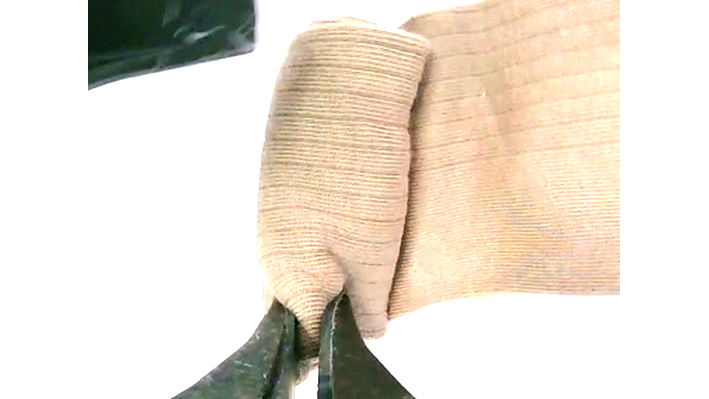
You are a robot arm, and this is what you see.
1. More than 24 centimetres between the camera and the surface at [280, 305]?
no
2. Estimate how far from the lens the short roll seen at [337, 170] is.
The distance from the camera to the short roll seen at [337, 170] is 13.2 centimetres.
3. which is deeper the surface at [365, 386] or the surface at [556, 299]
In terms of distance to the camera, between the surface at [365, 386] and the surface at [556, 299] the larger belongs to the surface at [556, 299].
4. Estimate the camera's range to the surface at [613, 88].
Looking through the camera, the surface at [613, 88] is about 12.9 centimetres away.
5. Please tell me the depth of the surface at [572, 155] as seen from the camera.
The surface at [572, 155] is at a depth of 13.1 centimetres.
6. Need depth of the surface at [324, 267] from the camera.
Along the camera's viewing axis, the surface at [324, 267] is 13.1 centimetres out.
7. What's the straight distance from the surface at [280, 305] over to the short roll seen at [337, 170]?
A string stretched from the surface at [280, 305] to the short roll seen at [337, 170] would measure 3.4 centimetres.
